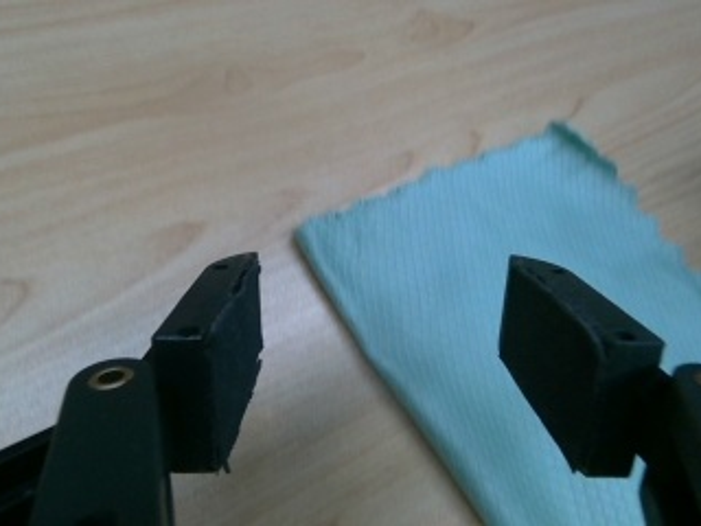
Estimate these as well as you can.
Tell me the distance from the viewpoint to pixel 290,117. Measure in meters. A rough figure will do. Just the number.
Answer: 0.18
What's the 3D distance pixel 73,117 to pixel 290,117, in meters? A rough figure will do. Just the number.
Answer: 0.08
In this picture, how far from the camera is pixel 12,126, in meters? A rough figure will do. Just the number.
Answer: 0.15
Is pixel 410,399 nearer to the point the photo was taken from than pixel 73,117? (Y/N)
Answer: Y.
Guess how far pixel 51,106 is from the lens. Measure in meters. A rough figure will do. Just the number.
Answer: 0.16
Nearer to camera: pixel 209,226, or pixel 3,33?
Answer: pixel 209,226
